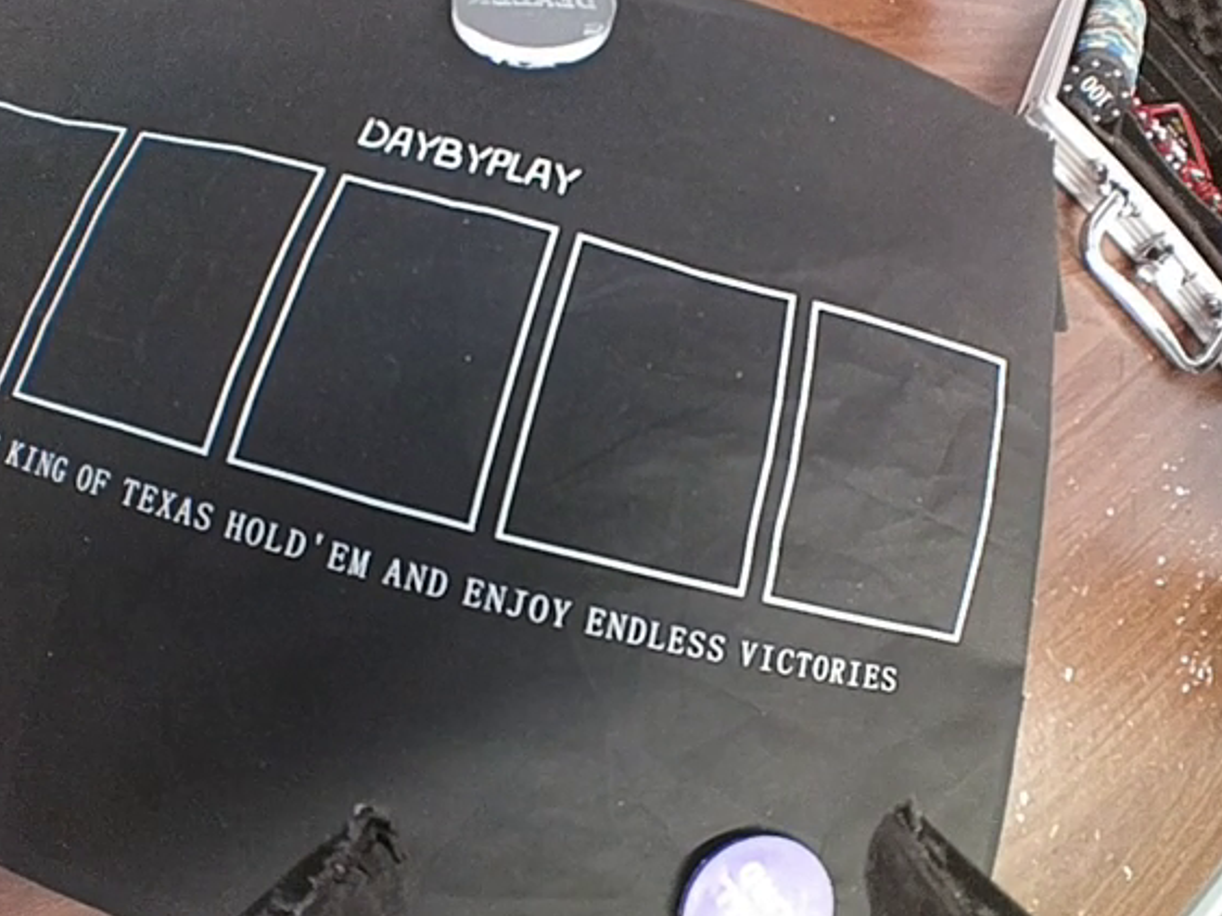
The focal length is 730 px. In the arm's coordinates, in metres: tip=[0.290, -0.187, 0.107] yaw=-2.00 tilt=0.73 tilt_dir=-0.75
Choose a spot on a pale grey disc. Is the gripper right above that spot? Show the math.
Pale grey disc: pixel (535, 1)
Spot straight below the gripper: (548, 767)
Offset right in the image ≈ -0.016 m
Offset up in the image ≈ 0.251 m
Image right, in the arm's axes = (cos(yaw), sin(yaw)) = (cos(-2.00), sin(-2.00)) = (-0.416, -0.909)
Image up, in the arm's axes = (-sin(yaw), cos(yaw)) = (0.909, -0.416)
Move = offset right · image right + offset up · image up = -0.016 · (-0.416, -0.909) + 0.251 · (0.909, -0.416) = (0.235, -0.090) m
New position = tip + move = (0.290, -0.187) + (0.235, -0.090) = (0.525, -0.277) m
Length of the move = √(0.235² + (-0.090)²) = 0.252 m
Lined up (within 0.02 m)? 0.252 ≥ 0.02, so no
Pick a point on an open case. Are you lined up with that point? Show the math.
Open case: pixel (1131, 263)
Spot straight below the gripper: (548, 767)
Offset right in the image ≈ 0.285 m
Offset up in the image ≈ 0.208 m
Image right, in the arm's axes = (cos(yaw), sin(yaw)) = (cos(-2.00), sin(-2.00)) = (-0.416, -0.909)
Image up, in the arm's axes = (-sin(yaw), cos(yaw)) = (0.909, -0.416)
Move = offset right · image right + offset up · image up = 0.285 · (-0.416, -0.909) + 0.208 · (0.909, -0.416) = (0.071, -0.346) m
New position = tip + move = (0.290, -0.187) + (0.071, -0.346) = (0.361, -0.533) m
Length of the move = √(0.071² + (-0.346)²) = 0.353 m
Lined up (within 0.02 m)? 0.353 ≥ 0.02, so no
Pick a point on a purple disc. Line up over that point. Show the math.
Purple disc: pixel (756, 910)
Spot straight below the gripper: (548, 767)
Offset right in the image ≈ 0.057 m
Offset up in the image ≈ -0.044 m
Image right, in the arm's axes = (cos(yaw), sin(yaw)) = (cos(-2.00), sin(-2.00)) = (-0.416, -0.909)
Image up, in the arm's axes = (-sin(yaw), cos(yaw)) = (0.909, -0.416)
Move = offset right · image right + offset up · image up = 0.057 · (-0.416, -0.909) + (-0.044) · (0.909, -0.416) = (-0.064, -0.034) m
New position = tip + move = (0.290, -0.187) + (-0.064, -0.034) = (0.226, -0.221) m
Length of the move = √((-0.064)² + (-0.034)²) = 0.072 m
Lined up before the move (within 0.02 m)? 0.072 ≥ 0.02, so no
